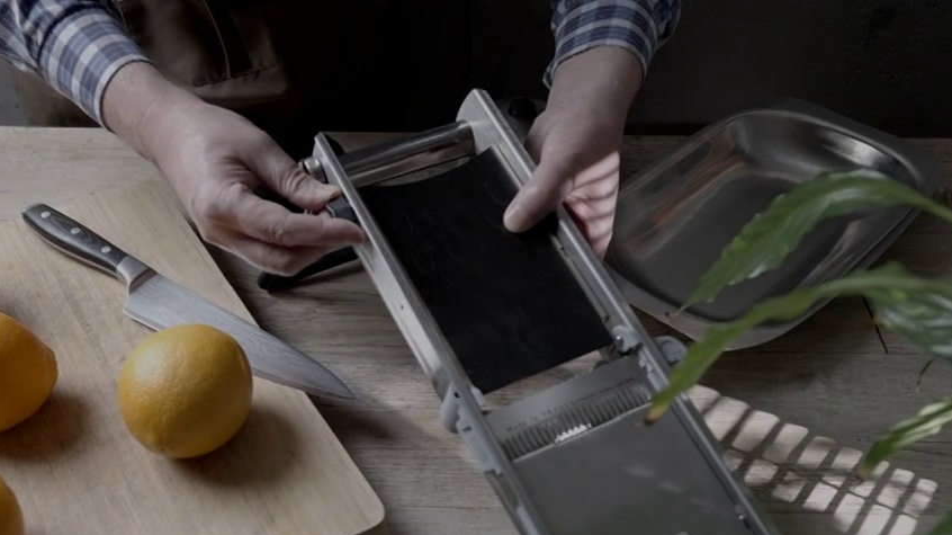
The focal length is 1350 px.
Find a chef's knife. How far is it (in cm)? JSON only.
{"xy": [181, 304], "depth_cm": 76.4}
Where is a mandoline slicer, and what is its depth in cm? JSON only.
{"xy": [572, 426], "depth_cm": 64.5}
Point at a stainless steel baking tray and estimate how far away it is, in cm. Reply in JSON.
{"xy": [742, 189], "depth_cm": 85.6}
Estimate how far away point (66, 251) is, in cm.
80.2
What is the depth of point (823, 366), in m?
0.76
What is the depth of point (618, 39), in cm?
83.7
